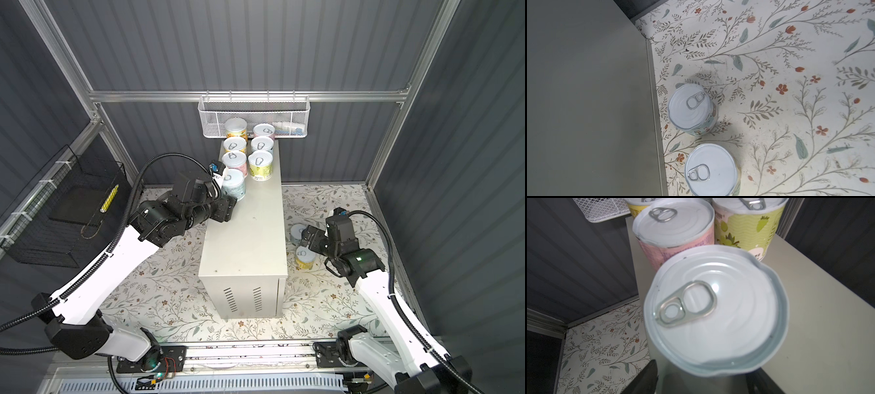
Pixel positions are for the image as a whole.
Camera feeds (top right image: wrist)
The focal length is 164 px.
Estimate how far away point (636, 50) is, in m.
0.352
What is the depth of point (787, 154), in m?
0.248
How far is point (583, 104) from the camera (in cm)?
19.7
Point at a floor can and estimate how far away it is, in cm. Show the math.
Location: (711, 172)
Opposite edges: (687, 183), (735, 161)
Apparent size = √((735 - 687)² + (183 - 161)²) = 53 px
Real size ≈ 7.4 cm
Depth = focal length · real size / apparent size = 164 · 7.4 / 53 = 22.9 cm
